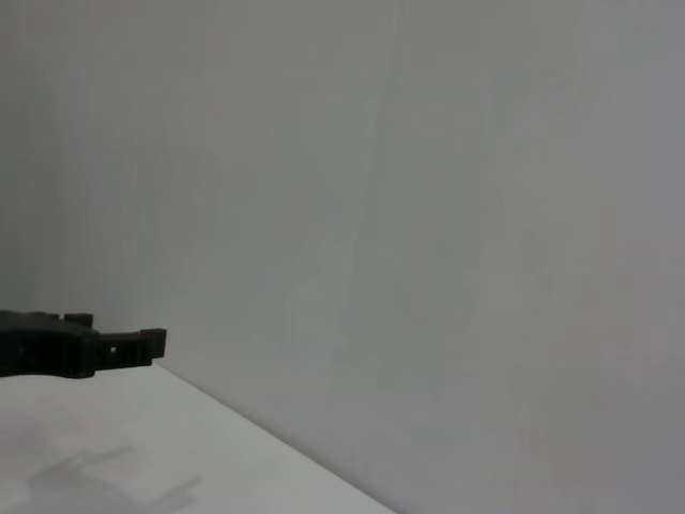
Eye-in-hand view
Operator: Depth of point column 536, row 117 from the viewer?
Robot: 40.8cm
Operator: Tell me the distance from the camera to point column 19, row 20.
Robot: 80.3cm
Operator: How far away does point column 575, row 435 sit from the point where this was shot?
Robot: 38.7cm
Operator: Need depth of point column 209, row 346 from the camera.
Robot: 61.6cm
Operator: Depth estimate for point column 487, row 262, please.
Robot: 42.9cm
Operator: what is distance of point column 75, row 189 to the camera
Robot: 74.3cm
Operator: Tell me if point column 599, row 109 is nearer to the camera than 60cm. Reply YES or NO.
Robot: YES
